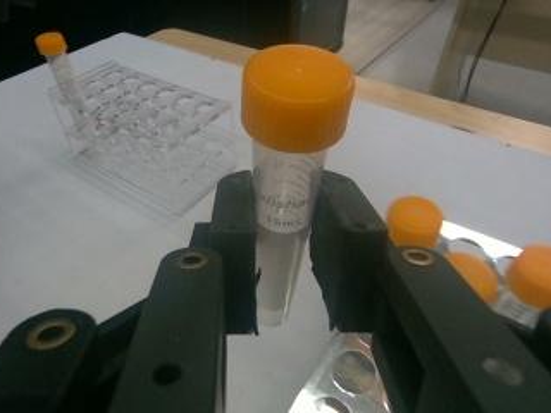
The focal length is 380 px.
**Question:** Give the depth of point (124, 57) relative to the camera. In centimeters, please. Round it.
**Answer:** 55 cm

**Question:** Find the depth of the orange cap at (297, 112). In centimeters, please. Round it.
**Answer:** 6 cm

**Question:** So which is further, point (278, 176) or point (458, 23)?
**Answer:** point (458, 23)

